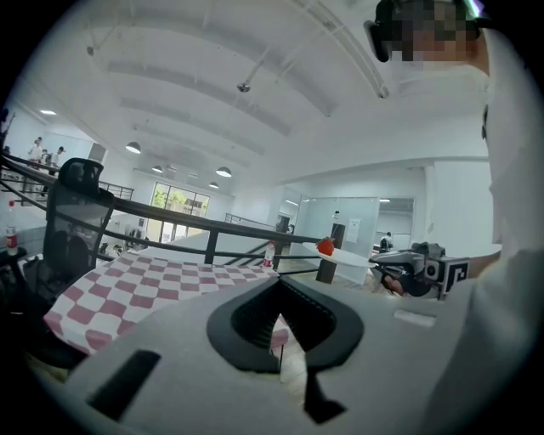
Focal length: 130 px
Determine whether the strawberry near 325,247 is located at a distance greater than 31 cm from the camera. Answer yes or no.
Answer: no
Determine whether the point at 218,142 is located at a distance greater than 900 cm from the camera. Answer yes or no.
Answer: no
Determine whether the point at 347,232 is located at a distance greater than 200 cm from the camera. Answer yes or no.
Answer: yes
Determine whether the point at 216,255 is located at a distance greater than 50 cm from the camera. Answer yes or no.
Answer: yes
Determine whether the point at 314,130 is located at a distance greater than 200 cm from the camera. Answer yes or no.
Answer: yes
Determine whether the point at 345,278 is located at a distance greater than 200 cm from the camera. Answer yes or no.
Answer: yes
